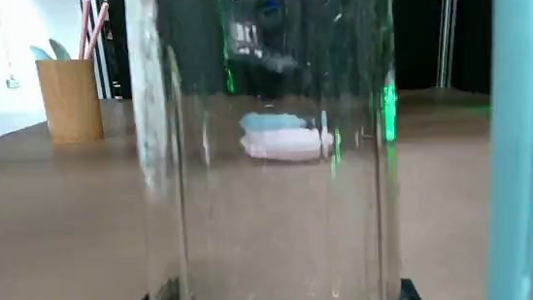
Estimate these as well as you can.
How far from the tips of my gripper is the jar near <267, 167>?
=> 7.2 cm.
